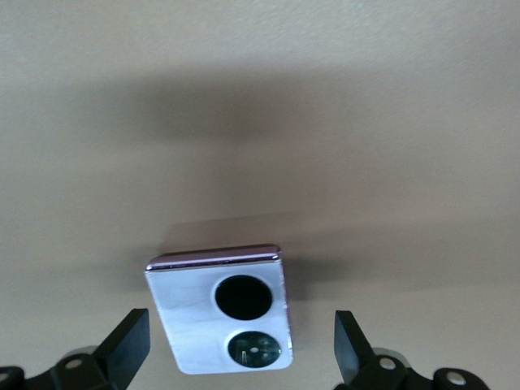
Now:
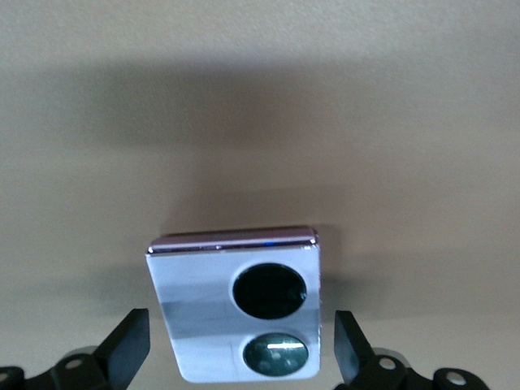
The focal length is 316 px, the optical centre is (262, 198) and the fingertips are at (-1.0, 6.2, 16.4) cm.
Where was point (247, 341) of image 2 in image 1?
[229, 338]
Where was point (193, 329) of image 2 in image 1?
[186, 329]
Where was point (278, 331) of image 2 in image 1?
[253, 330]
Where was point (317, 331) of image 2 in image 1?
[286, 330]
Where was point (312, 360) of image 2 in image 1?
[284, 353]
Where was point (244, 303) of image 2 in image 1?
[225, 307]
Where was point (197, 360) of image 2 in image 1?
[191, 355]
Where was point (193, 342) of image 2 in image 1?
[187, 340]
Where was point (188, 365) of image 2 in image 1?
[185, 359]
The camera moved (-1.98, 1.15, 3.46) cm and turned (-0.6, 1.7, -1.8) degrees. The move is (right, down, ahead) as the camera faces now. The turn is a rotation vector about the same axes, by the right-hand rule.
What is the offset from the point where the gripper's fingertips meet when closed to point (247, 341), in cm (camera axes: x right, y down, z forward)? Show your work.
In image 1: (229, 338)
Lens distortion: small
Without the rotation = (229, 338) rotated by (0.6, -1.7, 1.8) degrees = (215, 333)
Shift in x = 215 - 247 = -32 px
Pixels from centre = 215 - 262 = -47 px
Depth = (focal length * move right - pixels from centre * move ahead) / shift = (316 * (-1.98) - (-47) * 3.46) / (-32) = (-625.68 - (-162.62)) / (-32) = -463.06 / (-32) = 14.5 cm
Right of the camera = (x - centre x) * depth / focal length = (247 - 262) * 14.5 / 316 = -0.7 cm
Down from the camera = (y - centre y) * depth / focal length = (341 - 198) * 14.5 / 316 = 6.6 cm
Offset = (right, down, depth) - fingertips = (-0.7, 6.6, 14.5) - (-1.0, 6.2, 16.4) = (0.3, 0.4, -1.9) cm
Between the fingers? yes
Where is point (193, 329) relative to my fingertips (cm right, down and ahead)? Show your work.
In image 1: (186, 329)
Lens distortion: small
Without the rotation = (186, 329) rotated by (0.6, -1.7, 1.8) degrees = (172, 324)
Shift in x = 172 - 193 = -21 px
Pixels from centre = 172 - 262 = -90 px
Depth = (focal length * move right - pixels from centre * move ahead) / shift = (316 * (-1.98) - (-90) * 3.46) / (-21) = (-625.68 - (-311.4)) / (-21) = -314.28 / (-21) = 15.0 cm
Right of the camera = (x - centre x) * depth / focal length = (193 - 262) * 15.0 / 316 = -3.3 cm
Down from the camera = (y - centre y) * depth / focal length = (329 - 198) * 15.0 / 316 = 6.2 cm
Offset = (right, down, depth) - fingertips = (-3.3, 6.2, 15.0) - (-1.0, 6.2, 16.4) = (-2.3, 0.0, -1.4) cm
Between the fingers? maybe
